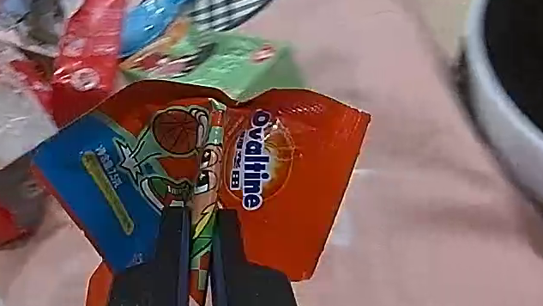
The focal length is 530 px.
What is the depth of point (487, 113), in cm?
17.3
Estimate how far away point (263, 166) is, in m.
0.128
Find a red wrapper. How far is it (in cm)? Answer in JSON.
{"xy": [87, 59], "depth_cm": 26.1}
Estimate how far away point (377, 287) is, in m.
0.161
